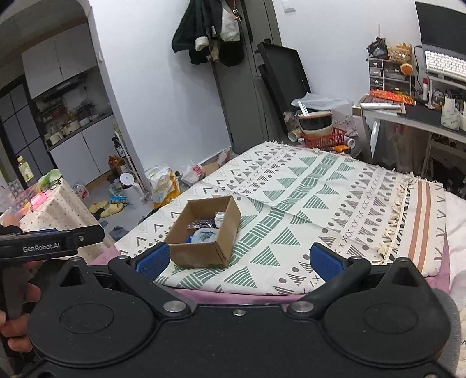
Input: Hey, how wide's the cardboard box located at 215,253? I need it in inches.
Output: Approximately 7.6 inches.
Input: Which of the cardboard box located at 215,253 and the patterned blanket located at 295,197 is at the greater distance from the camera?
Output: The patterned blanket.
